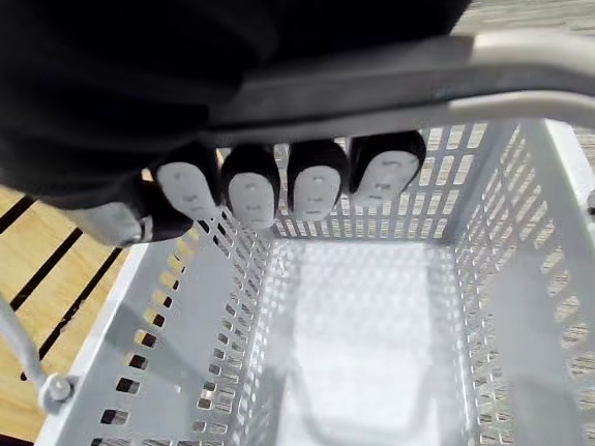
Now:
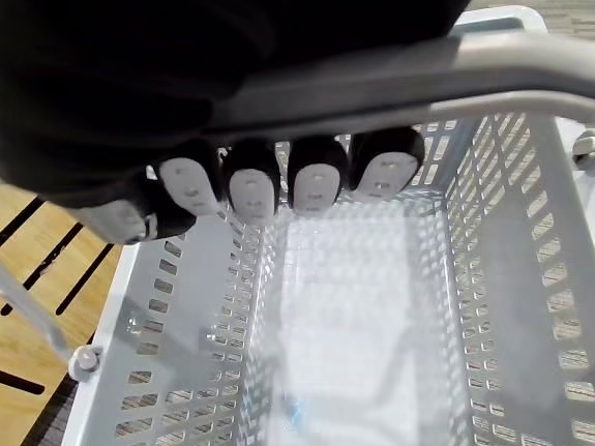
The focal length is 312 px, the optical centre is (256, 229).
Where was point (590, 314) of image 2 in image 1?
out of view
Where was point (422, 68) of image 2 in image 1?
on the gripper
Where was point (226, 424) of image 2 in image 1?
out of view
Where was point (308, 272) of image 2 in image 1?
[354, 325]
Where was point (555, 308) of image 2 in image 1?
out of view
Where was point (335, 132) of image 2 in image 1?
on the gripper
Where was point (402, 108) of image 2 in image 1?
on the gripper
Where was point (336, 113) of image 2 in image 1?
on the gripper
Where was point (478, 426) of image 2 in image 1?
out of view
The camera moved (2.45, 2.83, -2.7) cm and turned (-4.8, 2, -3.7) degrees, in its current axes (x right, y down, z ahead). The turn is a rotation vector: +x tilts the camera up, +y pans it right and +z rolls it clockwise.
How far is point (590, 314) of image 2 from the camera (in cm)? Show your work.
Same point in image 1: out of view, so can't triangulate
Depth by eye ~ 12.8 cm
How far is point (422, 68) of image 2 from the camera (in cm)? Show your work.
Same point in image 1: it moves with the camera, so can't triangulate
Depth by eye ~ 5.8 cm
